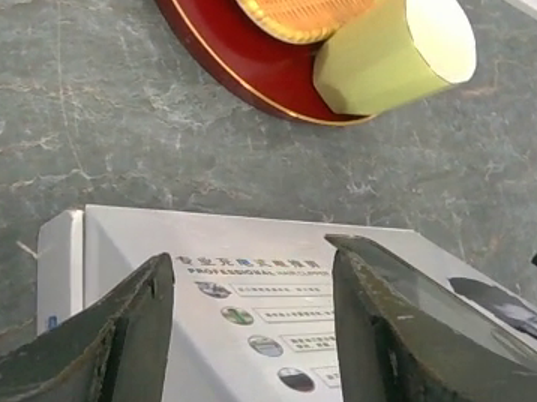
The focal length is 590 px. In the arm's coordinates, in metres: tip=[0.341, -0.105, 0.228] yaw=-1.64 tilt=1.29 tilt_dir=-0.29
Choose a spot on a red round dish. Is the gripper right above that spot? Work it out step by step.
Red round dish: at (266, 71)
Going straight down, the gripper lands at: (15, 337)
Gap right in the image ≈ 0.161 m
Gap up in the image ≈ 0.213 m
Image right, in the arm's axes = (cos(yaw), sin(yaw)) = (cos(-1.64), sin(-1.64)) = (-0.069, -0.998)
Image up, in the arm's axes = (-sin(yaw), cos(yaw)) = (0.998, -0.069)
Move = gap right × image right + gap up × image up = 0.161 × (-0.069, -0.998) + 0.213 × (0.998, -0.069) = (0.201, -0.175) m
Goal = tip + move = (0.341, -0.105) + (0.201, -0.175) = (0.542, -0.280) m
Distance to move = √(0.201² + (-0.175)²) = 0.267 m
Lined up (within 0.02 m)? 0.267 ≥ 0.02, so no
